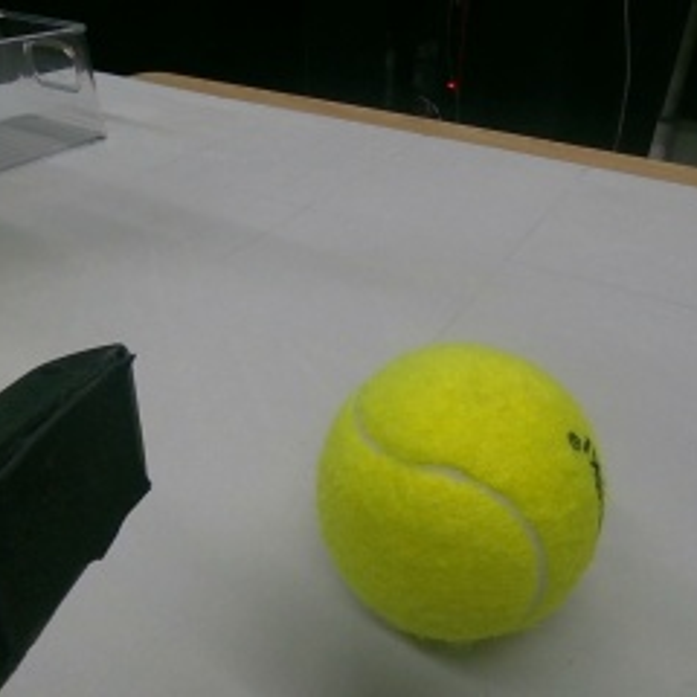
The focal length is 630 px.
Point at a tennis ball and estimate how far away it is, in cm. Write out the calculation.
Pixel: (460, 477)
Endpoints: (439, 347), (481, 638)
Size in pixels = sqrt((481 - 439)^2 + (638 - 347)^2) = 294 px
True size ≈ 6.0 cm
Depth = focal length * true size / size in pixels = 630 * 6.0 / 294 = 12.9 cm
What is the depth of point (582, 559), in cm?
12.7
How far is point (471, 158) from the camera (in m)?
0.421
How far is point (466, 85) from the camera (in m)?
1.800
